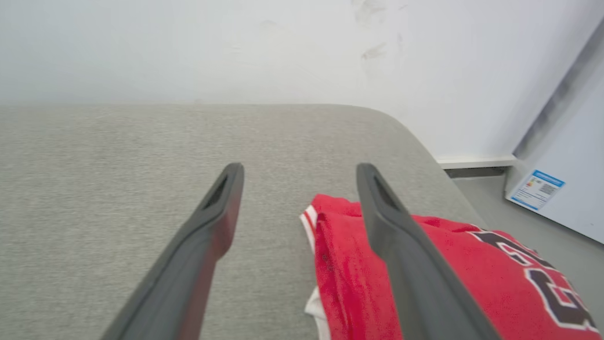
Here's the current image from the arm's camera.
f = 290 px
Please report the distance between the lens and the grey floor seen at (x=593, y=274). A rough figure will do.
65 cm.
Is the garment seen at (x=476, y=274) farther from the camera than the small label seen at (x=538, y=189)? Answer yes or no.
No.
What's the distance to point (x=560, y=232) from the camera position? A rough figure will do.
74 cm.
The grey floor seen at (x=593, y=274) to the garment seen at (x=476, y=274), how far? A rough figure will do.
74 cm.
